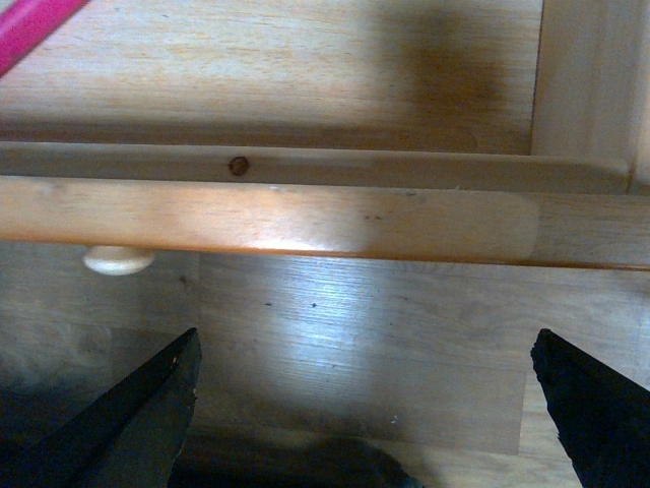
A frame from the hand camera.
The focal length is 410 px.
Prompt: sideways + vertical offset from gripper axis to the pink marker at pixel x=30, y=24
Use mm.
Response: left by 140 millimetres, up by 66 millimetres

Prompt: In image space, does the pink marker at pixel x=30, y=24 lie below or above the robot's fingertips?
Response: above

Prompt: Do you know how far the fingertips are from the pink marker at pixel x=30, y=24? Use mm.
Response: 203 millimetres

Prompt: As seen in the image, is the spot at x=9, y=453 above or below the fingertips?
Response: below

